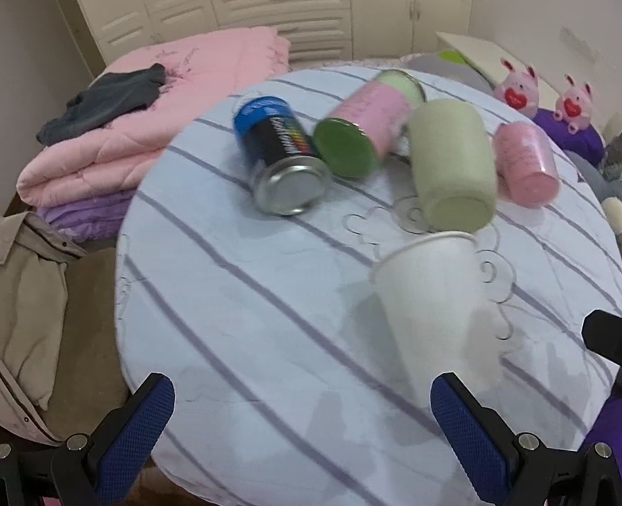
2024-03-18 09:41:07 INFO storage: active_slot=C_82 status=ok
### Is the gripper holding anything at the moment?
No, nothing

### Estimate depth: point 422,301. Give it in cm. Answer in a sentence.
Seen from the camera, point 422,301 lies at a depth of 15.7cm.

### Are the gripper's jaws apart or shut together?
Open, jaws apart

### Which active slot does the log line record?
The log line records the active slot as C_82.

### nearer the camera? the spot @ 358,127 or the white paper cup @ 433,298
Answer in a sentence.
When the spot @ 358,127 and the white paper cup @ 433,298 are compared by distance to the camera, the closer is the white paper cup.

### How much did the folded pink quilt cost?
The photo can't tell me what the quilt cost.

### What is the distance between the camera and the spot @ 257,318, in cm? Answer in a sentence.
Relative to the camera, the spot @ 257,318 sits at a depth of 21.0cm.

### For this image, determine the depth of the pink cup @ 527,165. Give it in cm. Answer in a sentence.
The pink cup @ 527,165 appears at a camera distance of 22.5cm.

